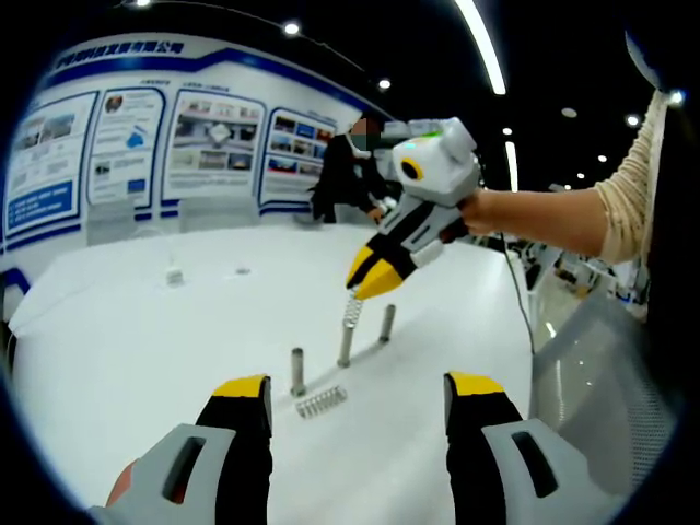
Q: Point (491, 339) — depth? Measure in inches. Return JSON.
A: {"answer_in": 13.8}
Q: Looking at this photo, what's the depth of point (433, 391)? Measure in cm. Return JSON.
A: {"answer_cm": 23.6}
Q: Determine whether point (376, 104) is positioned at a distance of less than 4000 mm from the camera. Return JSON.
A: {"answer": true}
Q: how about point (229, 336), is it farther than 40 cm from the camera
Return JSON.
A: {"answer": false}
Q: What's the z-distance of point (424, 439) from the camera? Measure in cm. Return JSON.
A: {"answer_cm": 16.9}
